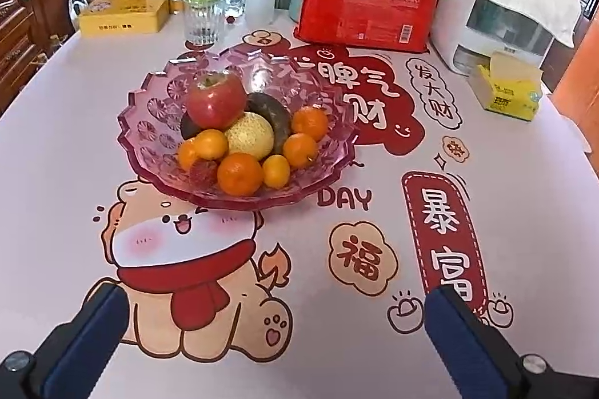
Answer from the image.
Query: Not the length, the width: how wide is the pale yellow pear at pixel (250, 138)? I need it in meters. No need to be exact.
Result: about 0.05 meters
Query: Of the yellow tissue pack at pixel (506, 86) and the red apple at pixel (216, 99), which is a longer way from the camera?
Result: the yellow tissue pack
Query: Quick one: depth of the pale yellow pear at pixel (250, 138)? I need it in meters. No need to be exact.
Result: about 0.37 meters
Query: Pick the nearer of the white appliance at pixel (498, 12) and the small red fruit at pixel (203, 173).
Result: the small red fruit
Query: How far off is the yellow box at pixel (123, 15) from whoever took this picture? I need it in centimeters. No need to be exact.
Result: about 60 centimeters
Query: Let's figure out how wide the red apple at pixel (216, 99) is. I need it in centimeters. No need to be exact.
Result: about 6 centimeters
